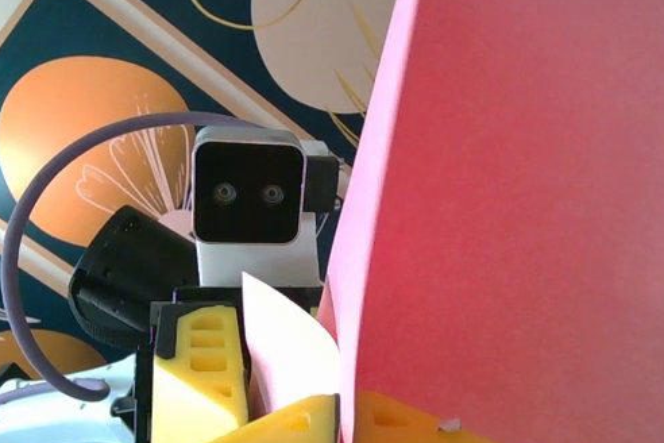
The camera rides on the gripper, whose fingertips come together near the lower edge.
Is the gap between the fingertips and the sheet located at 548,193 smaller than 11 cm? Yes
